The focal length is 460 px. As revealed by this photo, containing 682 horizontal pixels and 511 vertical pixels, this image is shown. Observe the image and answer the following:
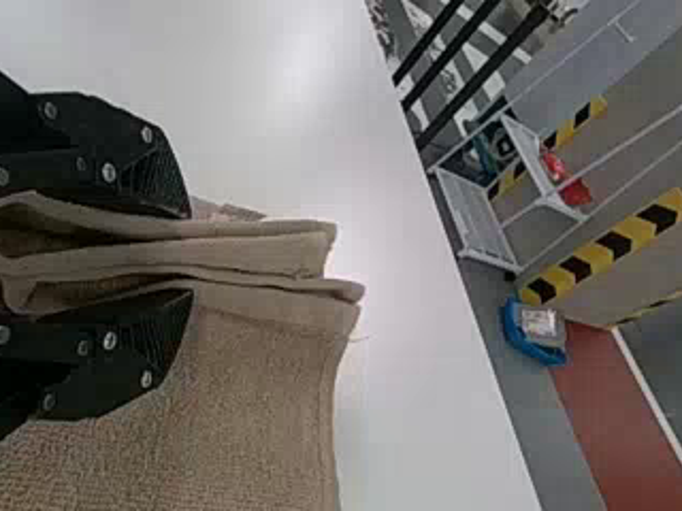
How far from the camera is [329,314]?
0.266m

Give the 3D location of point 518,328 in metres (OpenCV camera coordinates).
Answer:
(0.765, 0.316, 1.970)

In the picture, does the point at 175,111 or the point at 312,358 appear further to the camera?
the point at 175,111

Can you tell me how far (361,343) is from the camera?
333 millimetres

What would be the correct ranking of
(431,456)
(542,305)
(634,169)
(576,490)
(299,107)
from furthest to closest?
(542,305) → (634,169) → (576,490) → (299,107) → (431,456)

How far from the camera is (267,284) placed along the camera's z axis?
0.810ft

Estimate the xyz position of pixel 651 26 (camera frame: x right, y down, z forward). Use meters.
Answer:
(1.337, -0.988, 1.945)

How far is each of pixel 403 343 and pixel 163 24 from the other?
35.4 centimetres

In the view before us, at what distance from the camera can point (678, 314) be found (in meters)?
3.628

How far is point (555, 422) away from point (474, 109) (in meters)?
2.185

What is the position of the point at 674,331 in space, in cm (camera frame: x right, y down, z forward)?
(247.2, 56.2, 335.2)

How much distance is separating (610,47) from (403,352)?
2.352 metres

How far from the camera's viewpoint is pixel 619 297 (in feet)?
7.528

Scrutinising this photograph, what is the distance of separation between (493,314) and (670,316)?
2.367m

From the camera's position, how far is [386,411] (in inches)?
12.23

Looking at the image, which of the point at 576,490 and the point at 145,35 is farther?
the point at 576,490

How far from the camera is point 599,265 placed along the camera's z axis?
2.005 meters

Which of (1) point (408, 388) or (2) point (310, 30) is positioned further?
(2) point (310, 30)

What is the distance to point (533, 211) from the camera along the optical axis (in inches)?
90.49

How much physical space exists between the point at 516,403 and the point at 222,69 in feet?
5.675

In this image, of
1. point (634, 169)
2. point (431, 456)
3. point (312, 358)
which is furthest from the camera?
point (634, 169)

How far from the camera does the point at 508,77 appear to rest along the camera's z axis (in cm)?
403.6

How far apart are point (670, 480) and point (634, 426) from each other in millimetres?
255
